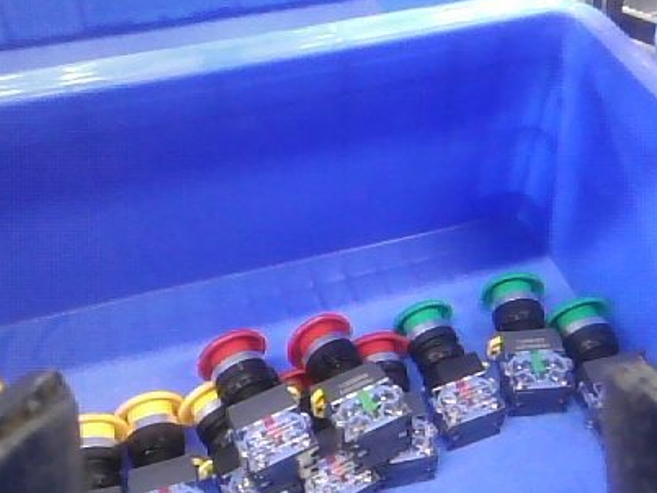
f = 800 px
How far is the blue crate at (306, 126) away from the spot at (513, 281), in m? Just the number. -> 0.151
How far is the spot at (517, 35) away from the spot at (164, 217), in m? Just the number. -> 0.223
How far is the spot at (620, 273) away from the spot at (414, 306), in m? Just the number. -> 0.116
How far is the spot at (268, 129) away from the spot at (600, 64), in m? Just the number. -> 0.180
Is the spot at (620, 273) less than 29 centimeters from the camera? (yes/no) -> no
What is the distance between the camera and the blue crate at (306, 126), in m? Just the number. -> 0.444
